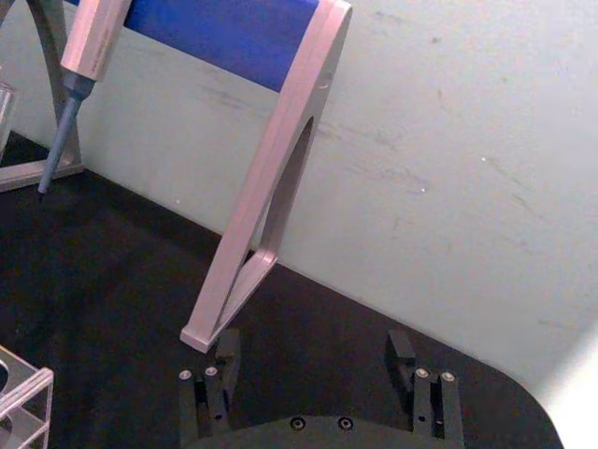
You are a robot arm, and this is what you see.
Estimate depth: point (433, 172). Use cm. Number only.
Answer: 37.6
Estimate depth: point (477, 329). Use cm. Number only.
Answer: 41.9
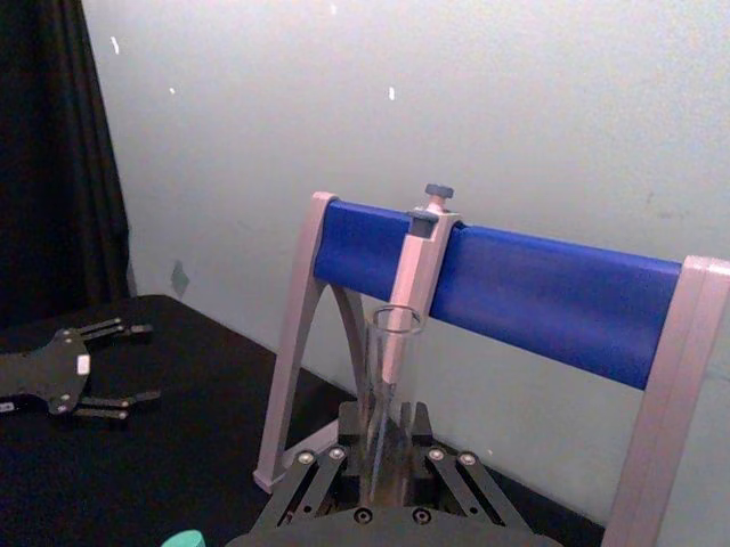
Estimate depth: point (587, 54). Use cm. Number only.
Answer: 32.7
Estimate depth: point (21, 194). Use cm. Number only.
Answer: 84.3
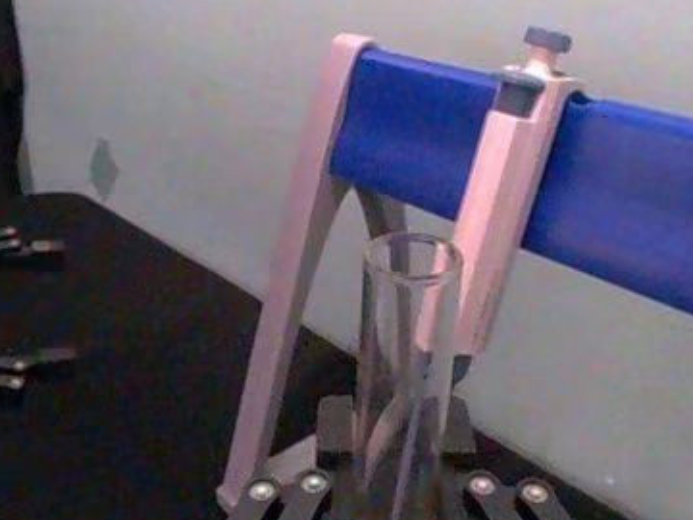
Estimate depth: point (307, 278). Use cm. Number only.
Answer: 41.9
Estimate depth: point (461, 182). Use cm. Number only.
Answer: 34.3
